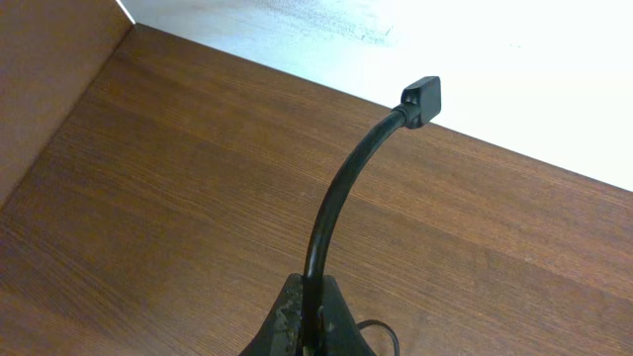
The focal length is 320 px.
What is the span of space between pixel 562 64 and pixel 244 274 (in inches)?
16.37

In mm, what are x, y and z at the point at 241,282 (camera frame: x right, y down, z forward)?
(-96, 131, 405)

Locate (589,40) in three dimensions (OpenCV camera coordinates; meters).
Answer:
(0.237, -0.120, 0.276)

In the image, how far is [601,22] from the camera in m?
0.261

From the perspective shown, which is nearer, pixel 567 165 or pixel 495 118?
pixel 495 118

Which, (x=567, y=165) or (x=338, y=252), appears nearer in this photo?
(x=338, y=252)

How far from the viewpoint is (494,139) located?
0.458 meters

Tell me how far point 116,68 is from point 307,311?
0.574 metres

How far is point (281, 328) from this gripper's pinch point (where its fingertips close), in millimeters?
32

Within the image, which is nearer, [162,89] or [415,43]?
[415,43]

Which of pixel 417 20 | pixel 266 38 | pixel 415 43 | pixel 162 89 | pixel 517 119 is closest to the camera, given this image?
pixel 417 20

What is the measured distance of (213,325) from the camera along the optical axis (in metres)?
0.389

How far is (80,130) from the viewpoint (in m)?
0.472

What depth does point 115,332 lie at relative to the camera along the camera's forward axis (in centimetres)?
38.6

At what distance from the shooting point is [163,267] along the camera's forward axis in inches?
16.15

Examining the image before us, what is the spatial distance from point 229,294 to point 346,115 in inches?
11.61

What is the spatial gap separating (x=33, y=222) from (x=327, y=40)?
46.1 centimetres

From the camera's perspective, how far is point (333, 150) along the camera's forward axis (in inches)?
18.19

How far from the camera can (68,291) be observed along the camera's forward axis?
40.1 centimetres

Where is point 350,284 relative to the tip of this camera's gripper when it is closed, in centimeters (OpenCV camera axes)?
(4.3, 10.0, 30.9)

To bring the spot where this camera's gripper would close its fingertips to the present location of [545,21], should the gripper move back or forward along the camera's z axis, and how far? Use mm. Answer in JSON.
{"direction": "forward", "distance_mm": 181}

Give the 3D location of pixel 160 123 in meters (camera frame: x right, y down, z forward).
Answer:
(-0.233, -0.082, 0.476)

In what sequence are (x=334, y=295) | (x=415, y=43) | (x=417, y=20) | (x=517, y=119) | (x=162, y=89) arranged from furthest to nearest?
(x=162, y=89) → (x=517, y=119) → (x=415, y=43) → (x=417, y=20) → (x=334, y=295)

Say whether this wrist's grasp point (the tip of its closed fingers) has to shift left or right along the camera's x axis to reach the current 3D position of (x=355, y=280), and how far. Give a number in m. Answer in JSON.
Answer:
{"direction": "right", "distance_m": 0.049}

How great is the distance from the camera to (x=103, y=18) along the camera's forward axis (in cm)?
48.3

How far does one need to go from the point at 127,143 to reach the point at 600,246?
0.668 m

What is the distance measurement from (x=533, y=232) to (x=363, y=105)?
292 mm
